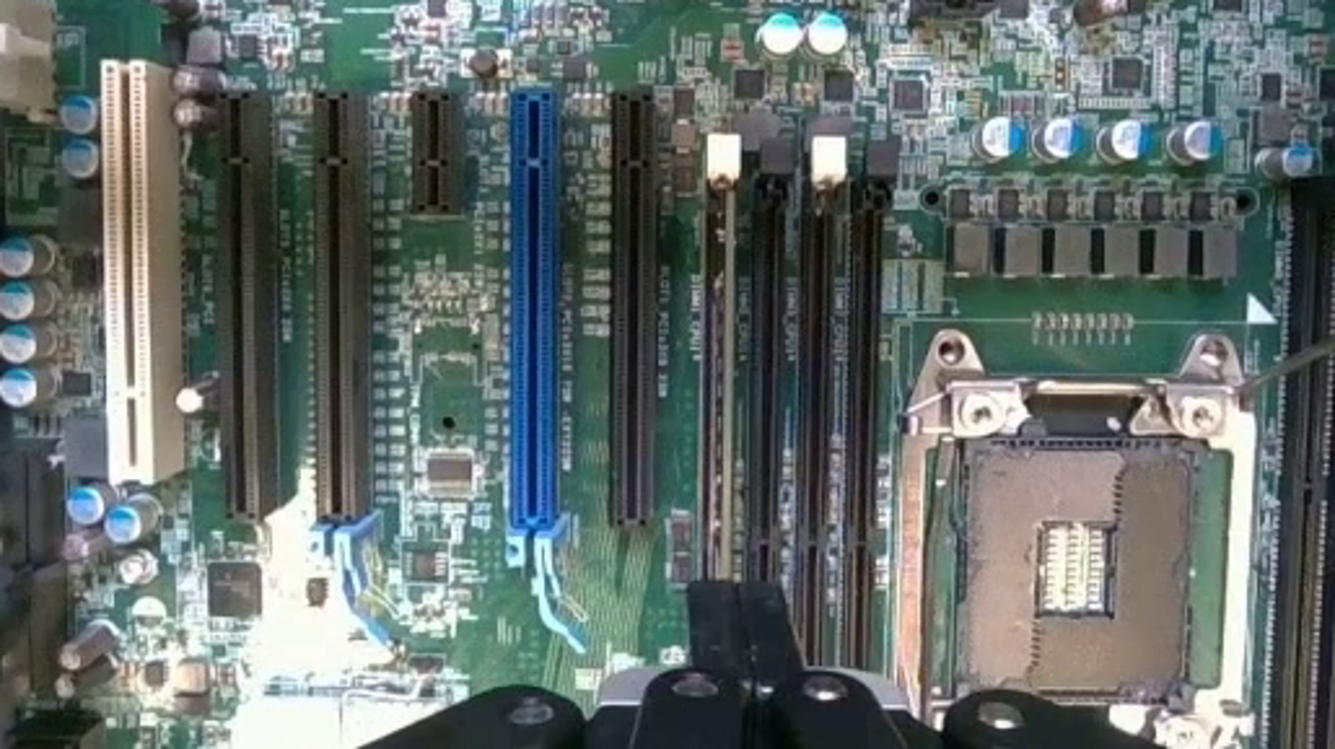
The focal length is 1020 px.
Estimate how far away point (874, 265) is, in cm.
21.3
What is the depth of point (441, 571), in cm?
22.1
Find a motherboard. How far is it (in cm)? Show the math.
Position in the image: (545, 260)
Opposite edges: (12, 361), (1297, 279)
Size in pixels = √((1297 - 12)² + (361 - 279)²) = 1288 px
Physical size ≈ 27.1 cm
Distance = focal length × physical size / size in pixels = 1020 × 27.1 / 1288 = 21.5 cm
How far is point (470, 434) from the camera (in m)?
0.22
